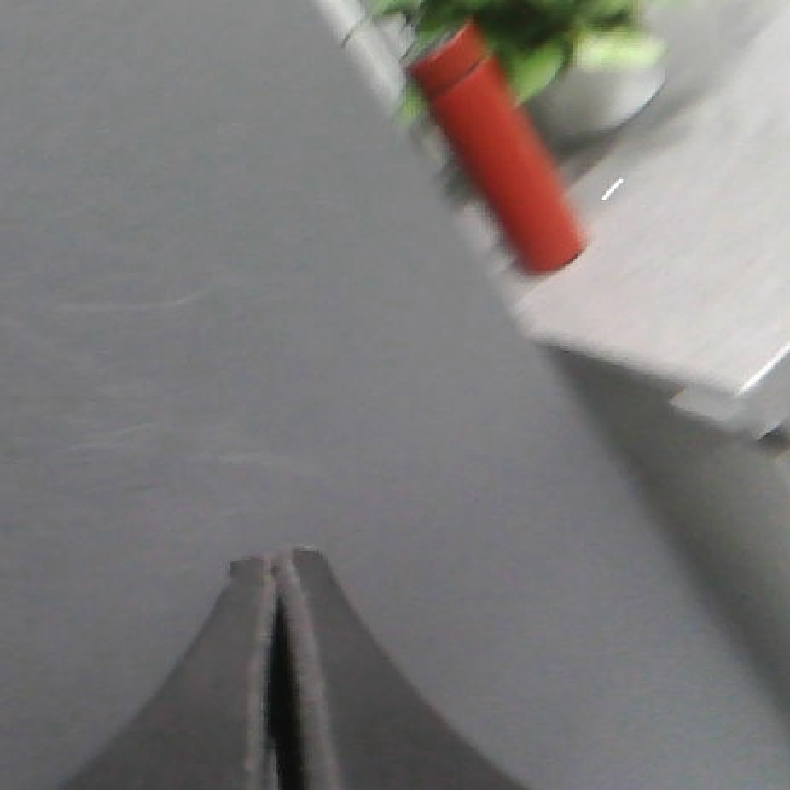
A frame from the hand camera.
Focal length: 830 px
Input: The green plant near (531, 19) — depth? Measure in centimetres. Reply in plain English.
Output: The green plant near (531, 19) is at a depth of 76.9 centimetres.
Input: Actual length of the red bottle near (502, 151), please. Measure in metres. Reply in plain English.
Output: The real-world length of the red bottle near (502, 151) comes to approximately 0.214 metres.
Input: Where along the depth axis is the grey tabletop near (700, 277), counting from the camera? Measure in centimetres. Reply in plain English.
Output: The grey tabletop near (700, 277) has a depth from the camera of 60.4 centimetres.
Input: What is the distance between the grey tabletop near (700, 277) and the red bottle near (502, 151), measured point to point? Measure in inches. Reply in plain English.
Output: The straight-line distance between the grey tabletop near (700, 277) and the red bottle near (502, 151) is 7.1 inches.
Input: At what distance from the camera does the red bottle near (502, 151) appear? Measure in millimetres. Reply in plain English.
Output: The red bottle near (502, 151) has a depth from the camera of 677 millimetres.
